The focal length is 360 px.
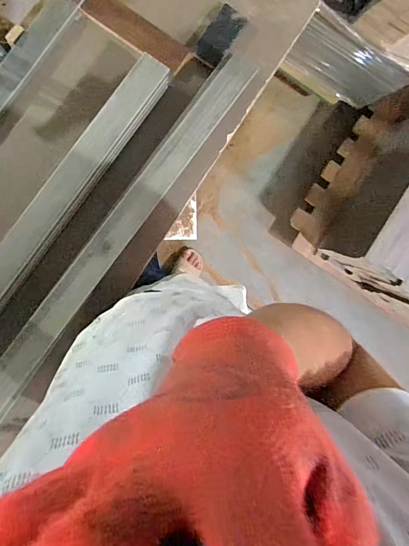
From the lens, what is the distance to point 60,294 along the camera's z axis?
51.7 cm

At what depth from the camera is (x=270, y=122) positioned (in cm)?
139.6

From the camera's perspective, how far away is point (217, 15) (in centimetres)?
52.7

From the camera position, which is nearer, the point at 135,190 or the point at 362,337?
the point at 135,190

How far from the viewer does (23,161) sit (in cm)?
53.7

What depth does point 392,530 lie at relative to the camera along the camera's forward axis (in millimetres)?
230

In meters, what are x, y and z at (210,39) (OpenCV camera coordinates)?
(0.011, -0.398, 0.536)

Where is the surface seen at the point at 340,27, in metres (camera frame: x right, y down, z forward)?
(0.436, -0.790, 1.035)

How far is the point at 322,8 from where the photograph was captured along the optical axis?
1.020 metres

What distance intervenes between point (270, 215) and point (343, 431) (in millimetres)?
1219

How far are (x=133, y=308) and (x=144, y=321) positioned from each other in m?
0.061

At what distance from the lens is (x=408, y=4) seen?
813 millimetres

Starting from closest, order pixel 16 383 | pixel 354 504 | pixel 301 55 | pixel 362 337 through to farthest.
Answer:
pixel 354 504
pixel 16 383
pixel 301 55
pixel 362 337

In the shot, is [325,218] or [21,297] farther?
[325,218]

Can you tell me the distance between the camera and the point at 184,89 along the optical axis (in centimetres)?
53.7

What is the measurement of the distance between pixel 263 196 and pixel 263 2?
941mm

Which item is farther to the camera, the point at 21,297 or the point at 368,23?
the point at 368,23

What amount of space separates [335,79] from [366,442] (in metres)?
1.391

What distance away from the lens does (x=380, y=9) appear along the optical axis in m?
0.879

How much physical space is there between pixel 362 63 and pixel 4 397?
142.3 cm

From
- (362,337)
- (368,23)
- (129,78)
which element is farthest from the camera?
(362,337)

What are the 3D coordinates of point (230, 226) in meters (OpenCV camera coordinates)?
(0.097, -0.209, 1.437)

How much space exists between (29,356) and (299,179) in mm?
1226
